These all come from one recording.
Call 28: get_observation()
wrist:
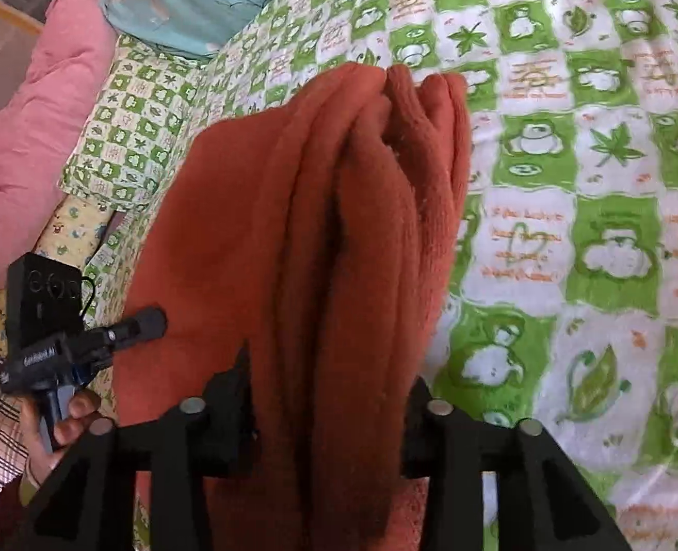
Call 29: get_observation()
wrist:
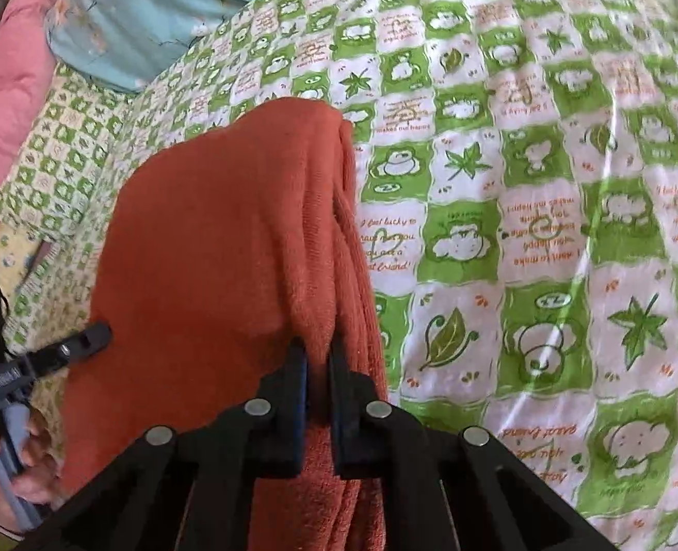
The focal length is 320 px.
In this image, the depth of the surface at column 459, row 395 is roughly 11.8 cm.
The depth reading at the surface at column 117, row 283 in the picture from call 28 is 48.2 cm.
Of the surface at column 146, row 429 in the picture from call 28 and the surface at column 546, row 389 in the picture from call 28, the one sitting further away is the surface at column 546, row 389 in the picture from call 28.
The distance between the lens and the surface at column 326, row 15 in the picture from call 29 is 24.7 cm.
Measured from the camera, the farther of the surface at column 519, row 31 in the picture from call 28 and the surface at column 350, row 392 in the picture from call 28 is the surface at column 519, row 31 in the picture from call 28.
